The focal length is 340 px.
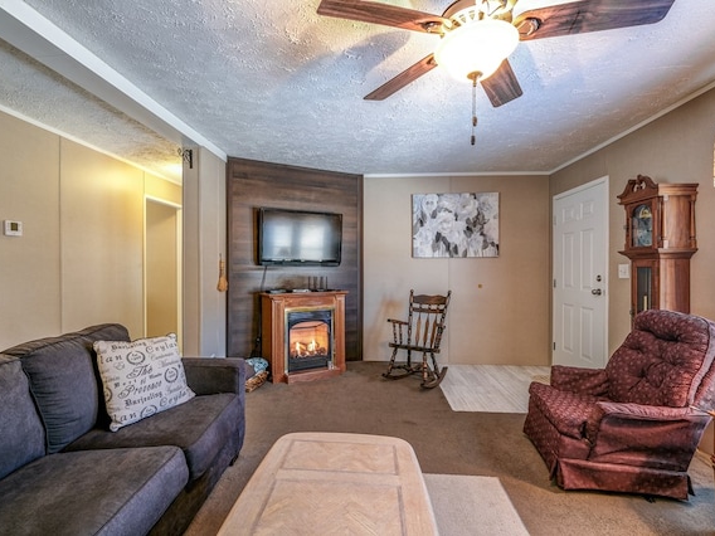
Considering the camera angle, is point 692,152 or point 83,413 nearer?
point 83,413

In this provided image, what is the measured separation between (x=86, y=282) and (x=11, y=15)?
2575mm

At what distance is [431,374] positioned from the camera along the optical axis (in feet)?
12.2

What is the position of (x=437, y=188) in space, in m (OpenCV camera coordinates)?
(1.03, -1.04, 4.43)

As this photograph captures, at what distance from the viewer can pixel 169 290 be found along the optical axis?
16.0ft

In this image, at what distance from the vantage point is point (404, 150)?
3.52 m

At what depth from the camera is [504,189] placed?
14.4ft

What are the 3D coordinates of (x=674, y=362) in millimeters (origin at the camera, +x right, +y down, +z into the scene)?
(1781, 535, 1963)

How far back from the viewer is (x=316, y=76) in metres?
2.10

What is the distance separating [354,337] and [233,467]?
2.49m

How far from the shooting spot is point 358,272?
4.45 metres

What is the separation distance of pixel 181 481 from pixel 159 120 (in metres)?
2.44

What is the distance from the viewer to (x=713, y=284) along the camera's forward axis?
2269mm

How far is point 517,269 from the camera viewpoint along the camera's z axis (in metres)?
4.37

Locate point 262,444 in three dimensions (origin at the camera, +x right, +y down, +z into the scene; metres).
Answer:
(-0.66, 1.23, 2.34)

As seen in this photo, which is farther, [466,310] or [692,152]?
[466,310]

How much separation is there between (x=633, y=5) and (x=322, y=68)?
56.9 inches

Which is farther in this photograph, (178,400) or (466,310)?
(466,310)

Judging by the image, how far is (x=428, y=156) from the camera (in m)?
3.73

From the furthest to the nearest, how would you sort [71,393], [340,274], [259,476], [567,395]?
[340,274] > [567,395] > [71,393] > [259,476]

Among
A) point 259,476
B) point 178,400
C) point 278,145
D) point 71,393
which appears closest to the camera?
point 259,476

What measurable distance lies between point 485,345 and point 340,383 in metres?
1.99

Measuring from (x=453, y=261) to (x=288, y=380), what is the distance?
2.50 metres
